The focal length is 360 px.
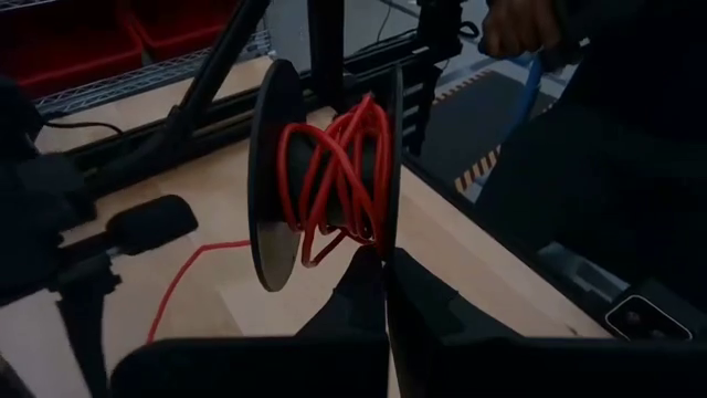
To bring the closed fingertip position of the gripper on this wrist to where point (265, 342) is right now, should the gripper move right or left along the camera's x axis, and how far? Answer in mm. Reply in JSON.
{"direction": "left", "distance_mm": 19}

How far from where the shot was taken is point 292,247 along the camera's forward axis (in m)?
0.13

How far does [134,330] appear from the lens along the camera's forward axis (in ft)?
0.95

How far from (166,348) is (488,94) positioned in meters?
2.19

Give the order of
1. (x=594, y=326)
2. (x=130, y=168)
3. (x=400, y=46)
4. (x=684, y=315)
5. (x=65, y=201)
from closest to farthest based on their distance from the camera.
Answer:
(x=65, y=201)
(x=684, y=315)
(x=594, y=326)
(x=130, y=168)
(x=400, y=46)

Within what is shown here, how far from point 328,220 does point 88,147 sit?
0.42m

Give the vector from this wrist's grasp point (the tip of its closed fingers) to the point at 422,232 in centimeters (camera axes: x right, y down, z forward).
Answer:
(5.9, 1.3, 26.0)

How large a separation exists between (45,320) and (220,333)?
0.482 feet

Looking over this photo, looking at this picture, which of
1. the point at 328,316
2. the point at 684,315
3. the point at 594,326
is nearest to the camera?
the point at 328,316

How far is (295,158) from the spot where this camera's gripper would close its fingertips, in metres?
0.04

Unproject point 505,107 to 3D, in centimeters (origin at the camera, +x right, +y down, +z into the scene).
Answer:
(79.7, -50.3, 189.7)

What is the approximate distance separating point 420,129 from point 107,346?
567 millimetres

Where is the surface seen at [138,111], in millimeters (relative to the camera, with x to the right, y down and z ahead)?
(-295, -124, 482)

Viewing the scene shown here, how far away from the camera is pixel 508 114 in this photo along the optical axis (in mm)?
1856

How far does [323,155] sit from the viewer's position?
11.1 centimetres

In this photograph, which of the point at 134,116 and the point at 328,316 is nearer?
the point at 328,316

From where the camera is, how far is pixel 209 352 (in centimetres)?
3.5

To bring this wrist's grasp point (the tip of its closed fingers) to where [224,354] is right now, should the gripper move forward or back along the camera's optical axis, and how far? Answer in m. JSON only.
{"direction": "back", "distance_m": 0.074}

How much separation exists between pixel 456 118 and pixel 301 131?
71.99 inches

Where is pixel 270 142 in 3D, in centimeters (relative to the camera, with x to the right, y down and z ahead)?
(-2.6, -1.8, 10.9)

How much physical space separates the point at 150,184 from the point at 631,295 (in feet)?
1.56

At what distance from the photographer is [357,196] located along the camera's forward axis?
0.10 metres

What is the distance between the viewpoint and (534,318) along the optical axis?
12.22 inches

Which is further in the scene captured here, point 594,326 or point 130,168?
point 130,168

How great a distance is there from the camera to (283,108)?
0.385 feet

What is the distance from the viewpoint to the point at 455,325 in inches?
2.43

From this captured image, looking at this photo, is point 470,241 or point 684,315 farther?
point 470,241
